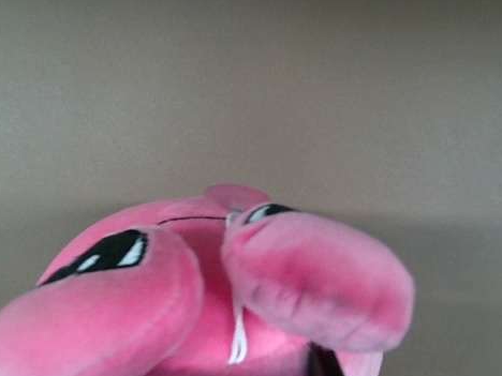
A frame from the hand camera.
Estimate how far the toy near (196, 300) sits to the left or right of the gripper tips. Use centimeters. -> left 0.7 cm
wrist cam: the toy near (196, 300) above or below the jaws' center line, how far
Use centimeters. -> up 3.3 cm
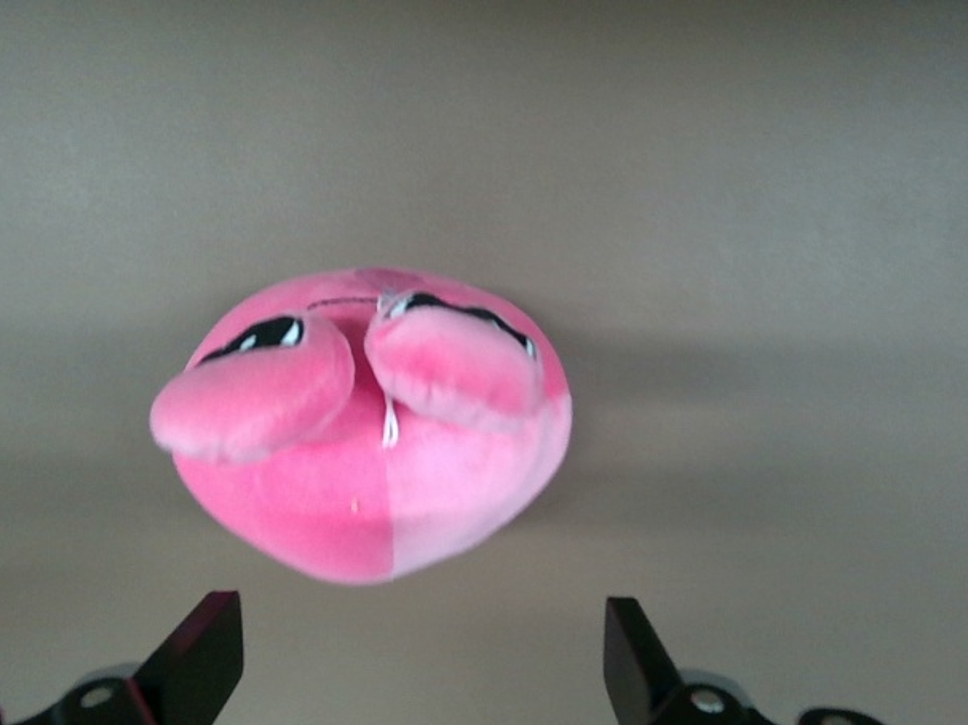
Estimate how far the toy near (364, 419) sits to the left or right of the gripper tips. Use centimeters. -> left 2.8 cm
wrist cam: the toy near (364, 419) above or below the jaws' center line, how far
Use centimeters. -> up 3.9 cm
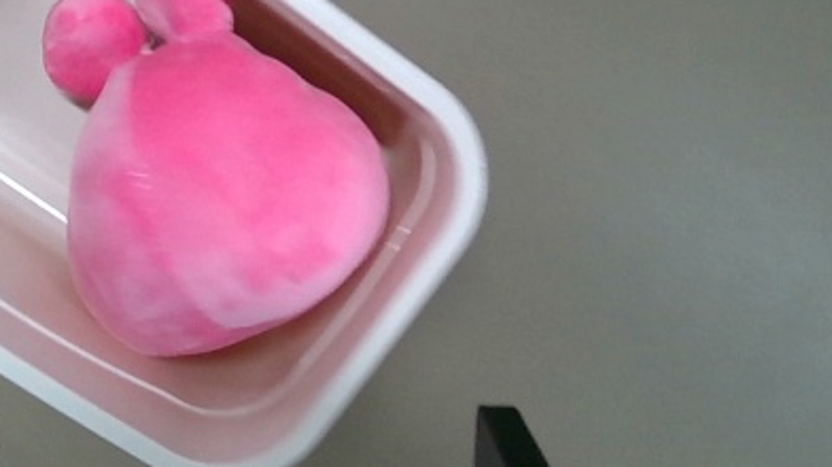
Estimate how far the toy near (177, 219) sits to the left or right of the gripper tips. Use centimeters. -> left 4.2 cm
